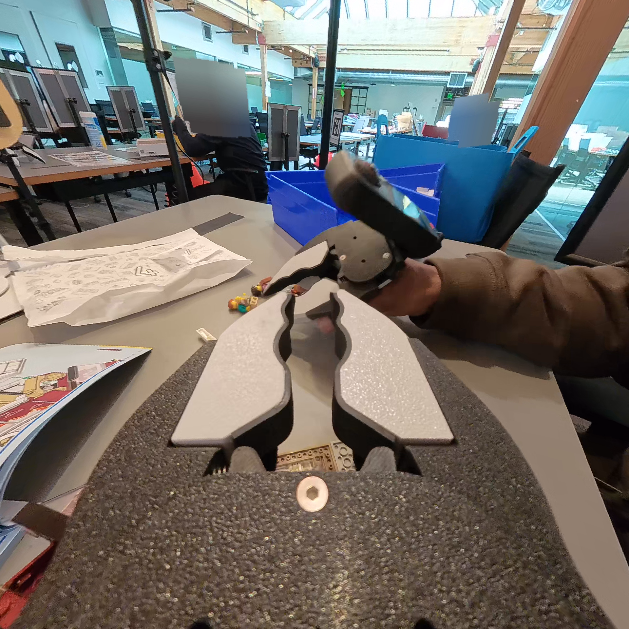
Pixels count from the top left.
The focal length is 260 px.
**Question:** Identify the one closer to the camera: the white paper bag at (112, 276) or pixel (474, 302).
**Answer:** pixel (474, 302)

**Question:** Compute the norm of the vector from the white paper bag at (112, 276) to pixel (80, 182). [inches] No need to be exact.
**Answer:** 60

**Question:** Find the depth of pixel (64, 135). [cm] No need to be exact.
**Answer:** 190

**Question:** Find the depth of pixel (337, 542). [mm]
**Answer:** 44

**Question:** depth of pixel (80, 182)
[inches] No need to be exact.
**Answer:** 55

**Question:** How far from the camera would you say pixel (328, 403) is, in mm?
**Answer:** 236

